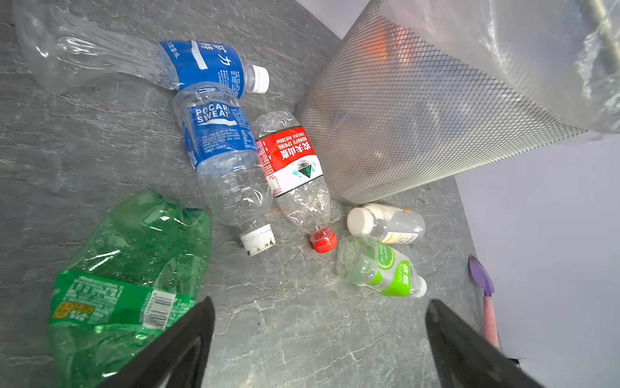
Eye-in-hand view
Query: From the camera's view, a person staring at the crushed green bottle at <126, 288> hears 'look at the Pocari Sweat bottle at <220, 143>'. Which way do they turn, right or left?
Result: Right.
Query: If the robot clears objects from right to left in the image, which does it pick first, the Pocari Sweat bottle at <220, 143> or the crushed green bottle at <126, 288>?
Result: The Pocari Sweat bottle.
